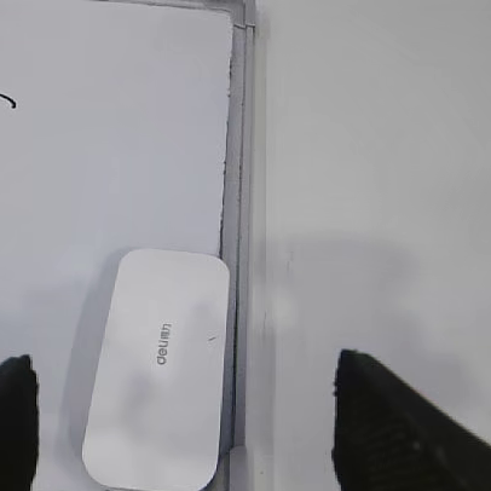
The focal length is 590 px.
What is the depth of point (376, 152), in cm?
43.2
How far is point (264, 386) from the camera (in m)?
0.325
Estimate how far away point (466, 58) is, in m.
0.501
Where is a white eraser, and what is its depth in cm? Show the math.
Position in the image: (160, 374)
Endpoints: (97, 364), (222, 380)
Size in pixels = sqrt((222 - 97)^2 + (380 - 364)^2) = 126 px
Physical size ≈ 6.0 cm
Depth = focal length * physical size / size in pixels = 590 * 6.0 / 126 = 28.1 cm
